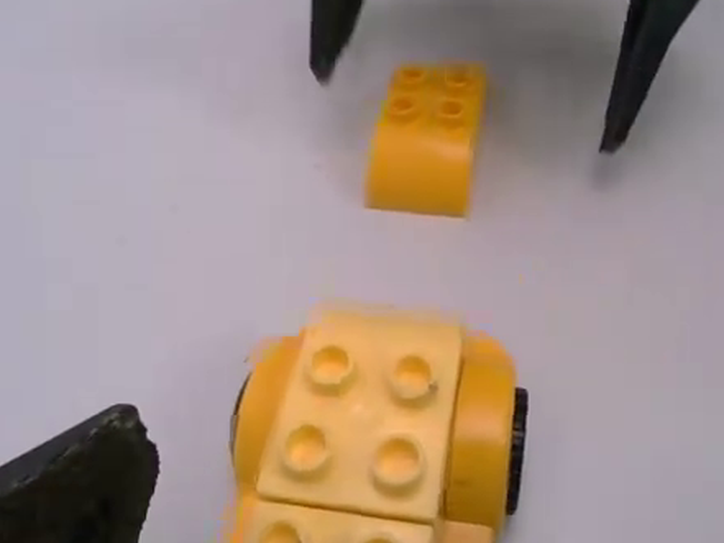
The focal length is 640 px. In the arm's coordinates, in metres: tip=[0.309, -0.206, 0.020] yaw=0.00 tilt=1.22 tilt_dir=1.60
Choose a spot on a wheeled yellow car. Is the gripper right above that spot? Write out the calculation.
Wheeled yellow car: pixel (360, 442)
Going straight down, the gripper lands at: (470, 521)
Offset right in the picture ≈ -0.019 m
Offset up in the picture ≈ 0.009 m
Picture right, in the arm's axes = (cos(yaw), sin(yaw)) = (cos(0.00), sin(0.00)) = (1.000, 0.000)
Picture up, in the arm's axes = (-sin(yaw), cos(yaw)) = (0.000, 1.000)
Move = offset right × picture right + offset up × picture up = -0.019 × (1.000, 0.000) + 0.009 × (0.000, 1.000) = (-0.019, 0.009) m
Goal = tip + move = (0.309, -0.206) + (-0.019, 0.009) = (0.290, -0.197) m
Distance to move = √((-0.019)² + 0.009²) = 0.021 m
Lined up (within 0.02 m)? 0.021 ≥ 0.02, so no
